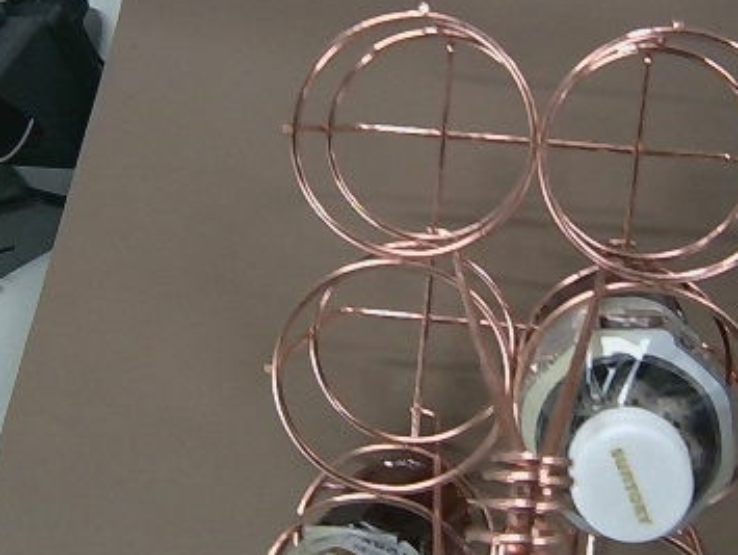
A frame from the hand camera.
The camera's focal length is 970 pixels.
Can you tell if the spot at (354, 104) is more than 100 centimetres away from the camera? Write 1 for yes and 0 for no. 0
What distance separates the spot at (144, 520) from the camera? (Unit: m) 0.515 metres
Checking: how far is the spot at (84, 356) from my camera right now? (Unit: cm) 52.6 centimetres
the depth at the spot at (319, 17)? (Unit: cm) 51.1 centimetres
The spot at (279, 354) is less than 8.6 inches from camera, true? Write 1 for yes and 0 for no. 0
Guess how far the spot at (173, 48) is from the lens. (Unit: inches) 20.7 inches
